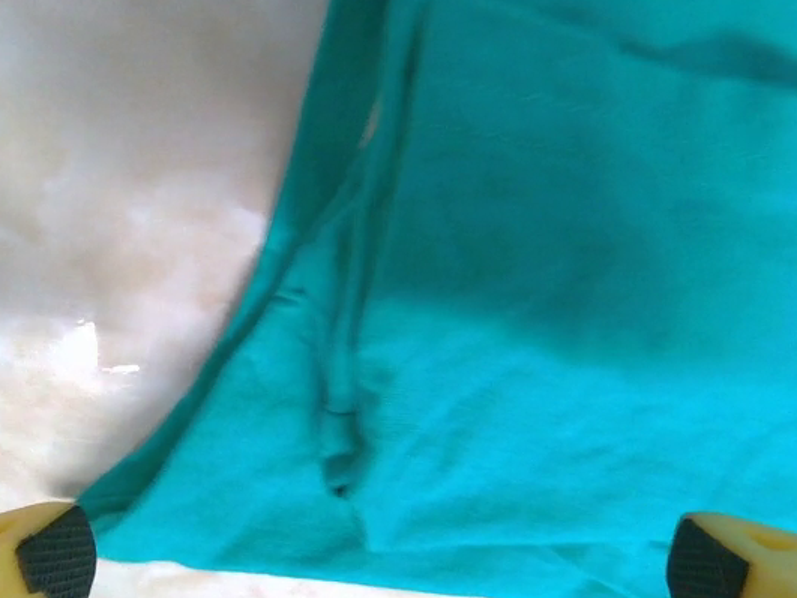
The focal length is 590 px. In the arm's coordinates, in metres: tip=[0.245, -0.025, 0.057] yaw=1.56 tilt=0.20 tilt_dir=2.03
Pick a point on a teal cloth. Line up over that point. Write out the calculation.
Teal cloth: at (551, 317)
Going straight down, the gripper lands at: (349, 417)
Gap right in the image ≈ 0.042 m
Gap up in the image ≈ 0.022 m
Image right, in the arm's axes = (cos(yaw), sin(yaw)) = (cos(1.56), sin(1.56)) = (0.011, 1.000)
Image up, in the arm's axes = (-sin(yaw), cos(yaw)) = (-1.000, 0.011)
Move = gap right × image right + gap up × image up = 0.042 × (0.011, 1.000) + 0.022 × (-1.000, 0.011) = (-0.022, 0.042) m
Goal = tip + move = (0.245, -0.025) + (-0.022, 0.042) = (0.223, 0.017) m
Distance to move = √((-0.022)² + 0.042²) = 0.047 m
Already lined up (within 0.02 m)? 0.047 ≥ 0.02, so no
